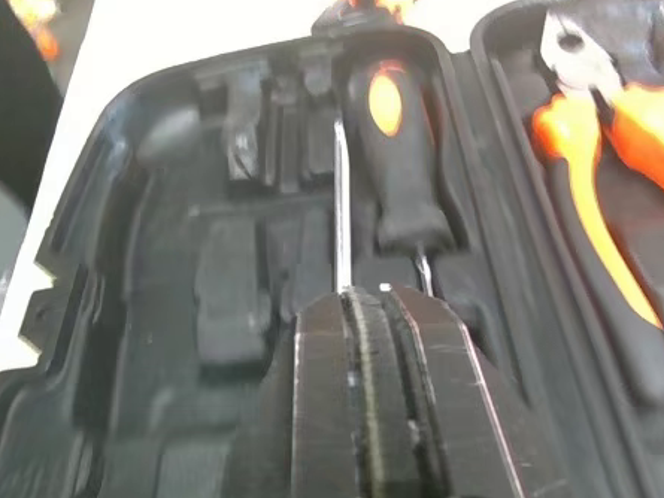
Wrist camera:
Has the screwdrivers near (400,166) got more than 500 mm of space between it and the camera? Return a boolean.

False

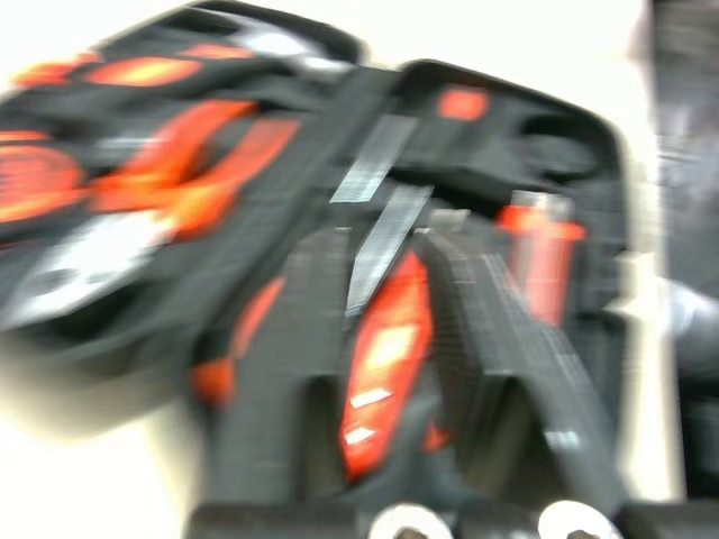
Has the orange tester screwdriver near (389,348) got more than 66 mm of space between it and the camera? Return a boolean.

True

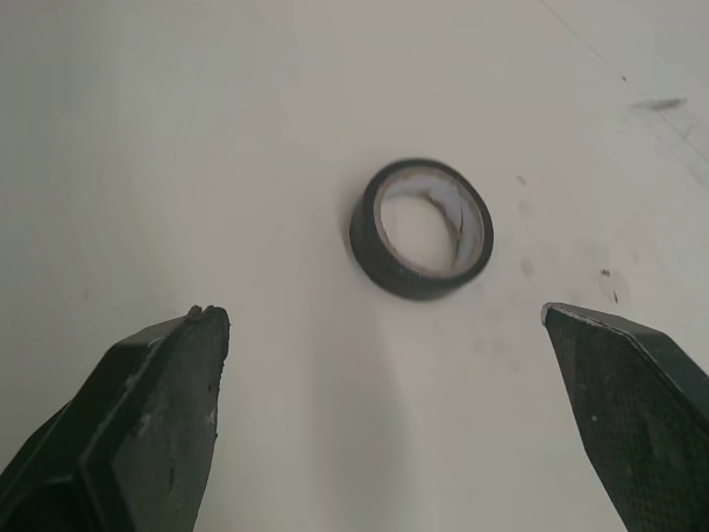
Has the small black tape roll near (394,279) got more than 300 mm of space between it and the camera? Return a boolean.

False

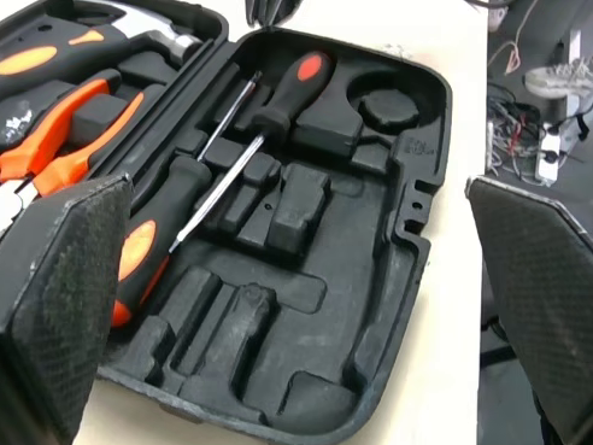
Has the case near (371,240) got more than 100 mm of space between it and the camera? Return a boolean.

True

